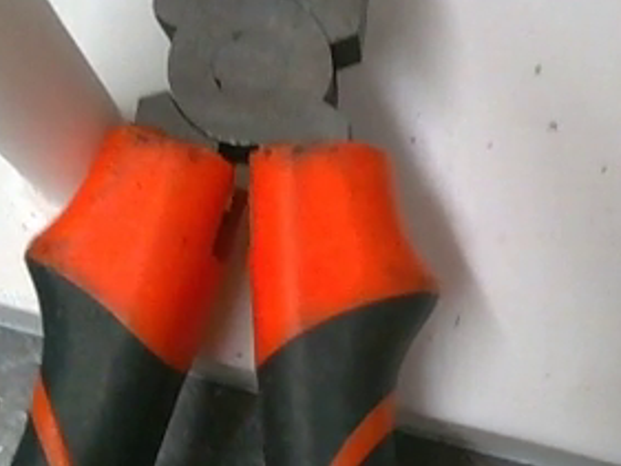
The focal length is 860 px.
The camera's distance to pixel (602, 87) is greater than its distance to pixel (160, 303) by 2.4 centimetres.
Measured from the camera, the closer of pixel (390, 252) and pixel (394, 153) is pixel (390, 252).
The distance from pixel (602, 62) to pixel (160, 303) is 6.7 centimetres.
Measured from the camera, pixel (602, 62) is 11.6 centimetres away.
